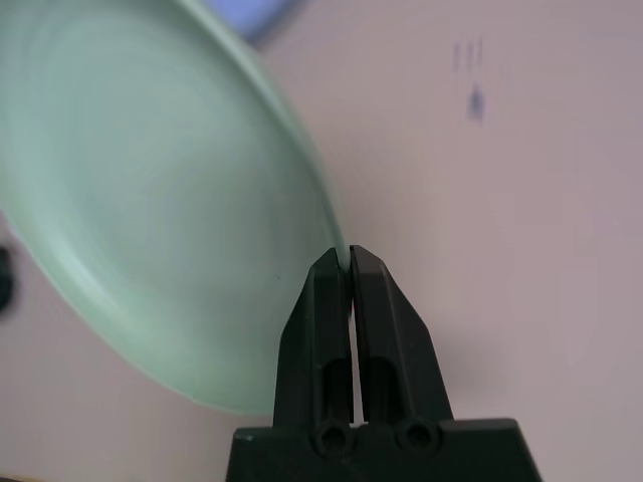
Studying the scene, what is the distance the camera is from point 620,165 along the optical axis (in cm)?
16.2

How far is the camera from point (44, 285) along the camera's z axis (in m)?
0.299

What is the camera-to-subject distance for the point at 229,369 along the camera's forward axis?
181 mm

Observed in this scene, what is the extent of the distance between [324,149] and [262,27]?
0.311 feet

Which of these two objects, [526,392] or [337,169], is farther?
[337,169]

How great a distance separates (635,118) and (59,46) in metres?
0.223

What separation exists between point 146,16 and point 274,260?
0.092 m

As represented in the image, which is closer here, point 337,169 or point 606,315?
point 606,315

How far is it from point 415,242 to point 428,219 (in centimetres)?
1.3

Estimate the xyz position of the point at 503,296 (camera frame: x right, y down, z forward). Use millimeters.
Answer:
(82, 25, 173)

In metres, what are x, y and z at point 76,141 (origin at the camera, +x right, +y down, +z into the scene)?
(-0.096, -0.040, 0.156)

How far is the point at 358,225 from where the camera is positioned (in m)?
0.205

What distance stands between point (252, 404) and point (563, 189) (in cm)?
16.5

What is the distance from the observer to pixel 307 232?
0.141m

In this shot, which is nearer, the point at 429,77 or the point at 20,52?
the point at 20,52

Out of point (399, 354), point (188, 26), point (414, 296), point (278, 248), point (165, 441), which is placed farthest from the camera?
point (165, 441)

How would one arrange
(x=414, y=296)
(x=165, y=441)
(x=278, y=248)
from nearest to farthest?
(x=278, y=248), (x=414, y=296), (x=165, y=441)

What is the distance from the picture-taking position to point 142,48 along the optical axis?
0.127m

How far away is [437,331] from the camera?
18.1 cm

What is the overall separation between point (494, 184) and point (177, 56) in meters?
0.142

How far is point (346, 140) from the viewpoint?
0.705ft

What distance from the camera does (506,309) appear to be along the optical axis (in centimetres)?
17.1

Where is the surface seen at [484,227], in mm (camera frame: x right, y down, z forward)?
(77, -6, 180)
